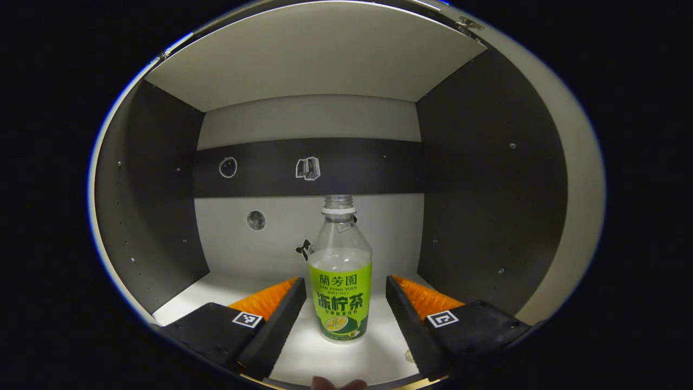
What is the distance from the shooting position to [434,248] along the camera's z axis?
28.4 cm

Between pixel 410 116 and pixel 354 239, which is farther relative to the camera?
pixel 410 116

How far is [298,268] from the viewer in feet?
1.029

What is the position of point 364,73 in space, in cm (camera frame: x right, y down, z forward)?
(3.4, -24.2, 22.5)

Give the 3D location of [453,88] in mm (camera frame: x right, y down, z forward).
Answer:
(178, -202, 185)

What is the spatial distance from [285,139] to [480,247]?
1.230 feet

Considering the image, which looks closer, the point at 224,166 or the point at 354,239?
the point at 354,239

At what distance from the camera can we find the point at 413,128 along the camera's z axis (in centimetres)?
32.1

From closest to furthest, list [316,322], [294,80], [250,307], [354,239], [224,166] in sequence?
[250,307]
[354,239]
[316,322]
[294,80]
[224,166]

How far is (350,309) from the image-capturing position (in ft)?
0.438

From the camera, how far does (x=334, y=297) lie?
0.132 meters

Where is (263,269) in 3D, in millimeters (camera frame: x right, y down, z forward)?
(-171, 172, 307)

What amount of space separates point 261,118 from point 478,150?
1.258 feet

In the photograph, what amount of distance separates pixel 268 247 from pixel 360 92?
0.401 m

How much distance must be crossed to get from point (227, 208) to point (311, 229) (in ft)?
0.592

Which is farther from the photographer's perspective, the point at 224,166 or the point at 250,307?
the point at 224,166

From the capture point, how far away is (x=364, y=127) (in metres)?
0.311

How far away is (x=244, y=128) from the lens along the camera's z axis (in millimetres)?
285

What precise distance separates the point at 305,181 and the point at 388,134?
0.636 feet

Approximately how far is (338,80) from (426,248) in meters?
0.407

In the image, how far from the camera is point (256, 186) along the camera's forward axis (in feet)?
0.966

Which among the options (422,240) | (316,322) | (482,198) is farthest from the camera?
(422,240)

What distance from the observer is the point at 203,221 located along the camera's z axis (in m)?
0.284
